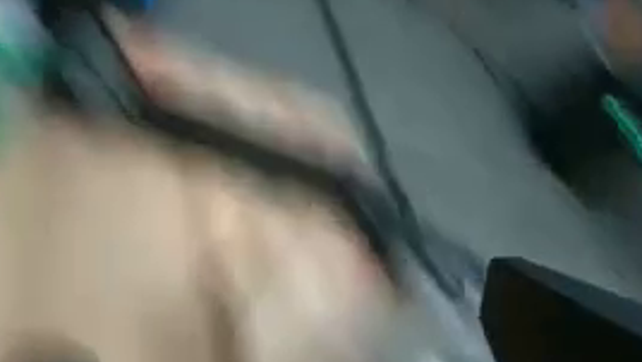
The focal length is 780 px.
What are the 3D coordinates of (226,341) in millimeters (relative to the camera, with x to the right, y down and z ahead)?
(-72, 119, 578)

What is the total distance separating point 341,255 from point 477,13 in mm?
3724

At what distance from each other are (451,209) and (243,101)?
6.600 ft

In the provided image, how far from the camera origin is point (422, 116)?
319.9 centimetres

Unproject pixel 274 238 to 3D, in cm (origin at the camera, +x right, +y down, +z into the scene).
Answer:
(-4.5, 5.1, 70.8)

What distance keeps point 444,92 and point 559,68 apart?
2.246 feet

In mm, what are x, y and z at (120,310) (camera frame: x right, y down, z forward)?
(-141, 91, 535)

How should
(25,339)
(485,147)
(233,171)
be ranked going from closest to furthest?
(25,339)
(233,171)
(485,147)

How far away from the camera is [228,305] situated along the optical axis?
0.61m

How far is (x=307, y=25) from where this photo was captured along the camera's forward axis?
330.0 centimetres

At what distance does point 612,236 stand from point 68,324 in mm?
3153

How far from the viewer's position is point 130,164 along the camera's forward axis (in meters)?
0.66

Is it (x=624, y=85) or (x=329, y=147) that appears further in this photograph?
(x=624, y=85)

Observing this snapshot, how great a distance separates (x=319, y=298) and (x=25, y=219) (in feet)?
0.75

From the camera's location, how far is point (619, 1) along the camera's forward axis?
393.8 centimetres

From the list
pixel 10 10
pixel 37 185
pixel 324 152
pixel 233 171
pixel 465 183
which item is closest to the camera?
pixel 37 185

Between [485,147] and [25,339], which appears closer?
[25,339]

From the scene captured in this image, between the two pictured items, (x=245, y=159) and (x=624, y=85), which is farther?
(x=624, y=85)

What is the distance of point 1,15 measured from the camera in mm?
600

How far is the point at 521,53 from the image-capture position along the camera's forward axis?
409.7 centimetres

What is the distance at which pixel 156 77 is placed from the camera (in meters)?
0.76

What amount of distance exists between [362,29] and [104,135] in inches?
115.44

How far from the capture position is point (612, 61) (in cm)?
373.2
